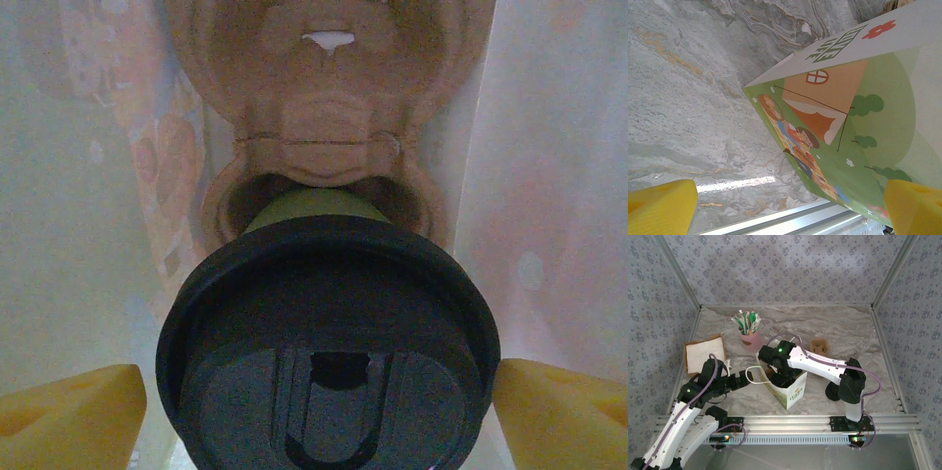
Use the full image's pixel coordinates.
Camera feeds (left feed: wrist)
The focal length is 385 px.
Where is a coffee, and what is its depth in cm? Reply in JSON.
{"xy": [329, 343], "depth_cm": 7.8}
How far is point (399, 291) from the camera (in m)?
0.09
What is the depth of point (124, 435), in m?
0.09
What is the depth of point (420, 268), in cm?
9.8
